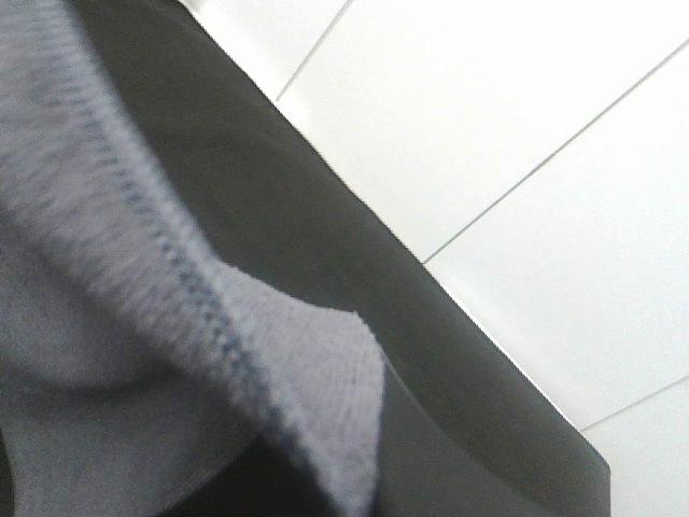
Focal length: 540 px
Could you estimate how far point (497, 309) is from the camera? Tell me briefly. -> From the lens, point (497, 309) is about 75.7 centimetres away.
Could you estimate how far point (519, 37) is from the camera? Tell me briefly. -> From the lens, point (519, 37) is about 60.3 centimetres away.
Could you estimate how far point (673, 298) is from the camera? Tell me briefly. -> From the lens, point (673, 298) is about 63.1 centimetres away.
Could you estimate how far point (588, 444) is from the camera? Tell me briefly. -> From the lens, point (588, 444) is about 81.2 centimetres away.
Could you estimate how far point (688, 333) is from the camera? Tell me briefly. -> From the lens, point (688, 333) is about 63.9 centimetres away.
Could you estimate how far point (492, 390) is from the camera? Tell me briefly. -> From the lens, point (492, 390) is about 75.4 centimetres away.
